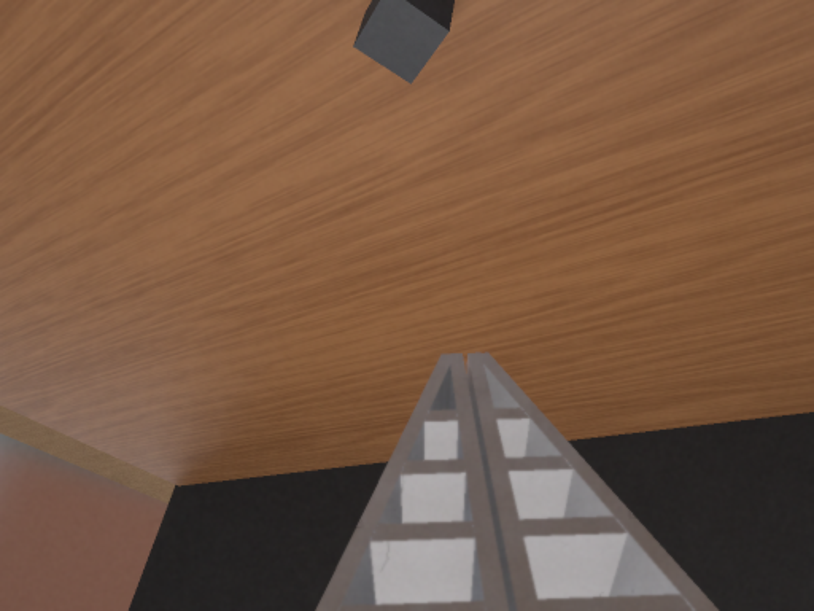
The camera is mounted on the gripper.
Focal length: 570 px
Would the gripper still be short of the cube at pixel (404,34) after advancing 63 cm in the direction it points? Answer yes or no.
No.
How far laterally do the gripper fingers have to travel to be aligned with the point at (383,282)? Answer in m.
0.024 m to the left.
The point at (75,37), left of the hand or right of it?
left
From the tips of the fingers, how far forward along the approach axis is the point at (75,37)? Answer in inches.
13.4 in along the approach axis.
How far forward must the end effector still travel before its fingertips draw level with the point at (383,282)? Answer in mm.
That'd be 391 mm.
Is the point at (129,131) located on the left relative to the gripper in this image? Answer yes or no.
Yes.
